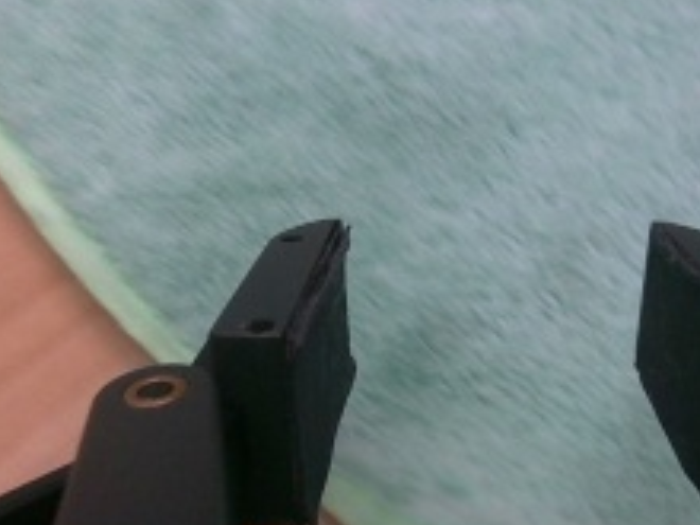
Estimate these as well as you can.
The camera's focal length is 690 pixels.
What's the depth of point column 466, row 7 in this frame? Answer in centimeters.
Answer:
approximately 18.0 cm
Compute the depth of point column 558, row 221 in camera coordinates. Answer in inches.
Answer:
approximately 5.7 in
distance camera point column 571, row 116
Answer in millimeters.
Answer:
approximately 160 mm
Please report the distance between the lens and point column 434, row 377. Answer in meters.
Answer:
approximately 0.131 m
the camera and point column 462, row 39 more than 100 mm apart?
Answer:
yes
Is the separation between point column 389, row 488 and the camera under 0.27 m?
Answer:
yes
